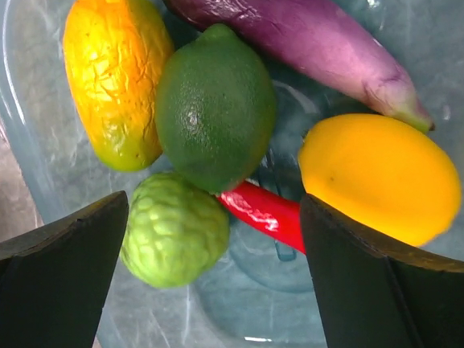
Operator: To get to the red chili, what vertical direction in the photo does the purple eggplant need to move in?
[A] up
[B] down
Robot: B
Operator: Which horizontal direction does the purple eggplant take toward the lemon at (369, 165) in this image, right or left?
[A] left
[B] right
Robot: B
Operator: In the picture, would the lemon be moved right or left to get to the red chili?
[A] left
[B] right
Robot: A
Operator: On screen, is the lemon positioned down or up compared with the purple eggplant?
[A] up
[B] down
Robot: B
